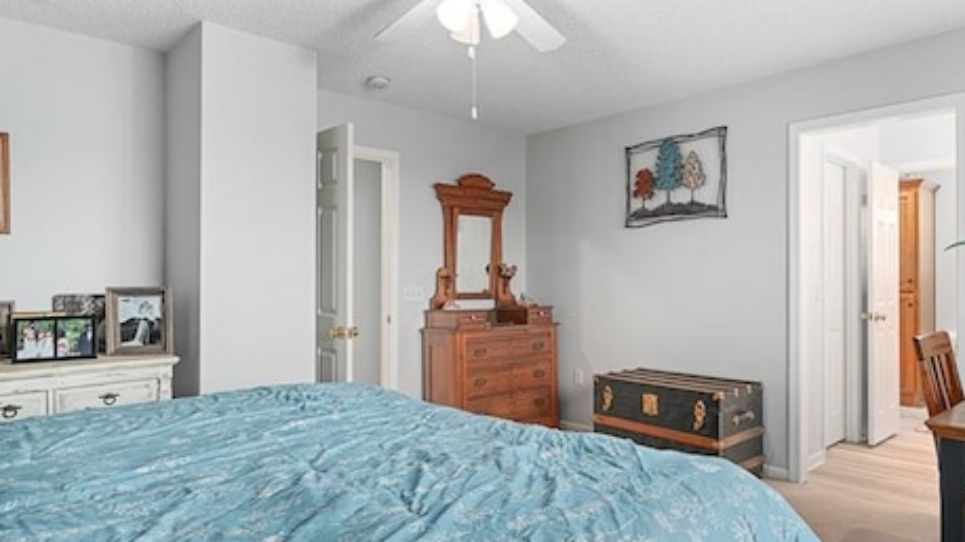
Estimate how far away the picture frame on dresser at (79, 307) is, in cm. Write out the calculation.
Edge pixels: (98, 293), (98, 352)
Real size ≈ 29.8 cm
Size in pixels = 352 - 293 = 59 px
Focal length ≈ 620 px
Distance = focal length · real size / size in pixels = 620 · 29.8 / 59 = 313.2 cm
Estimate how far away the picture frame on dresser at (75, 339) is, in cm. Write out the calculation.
Edge pixels: (75, 315), (75, 358)
Real size ≈ 20.4 cm
Size in pixels = 358 - 315 = 43 px
Distance = focal length · real size / size in pixels = 620 · 20.4 / 43 = 294.1 cm
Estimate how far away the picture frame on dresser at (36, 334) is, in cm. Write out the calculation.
Edge pixels: (33, 313), (33, 361)
Real size ≈ 21.8 cm
Size in pixels = 361 - 313 = 48 px
Distance = focal length · real size / size in pixels = 620 · 21.8 / 48 = 281.6 cm
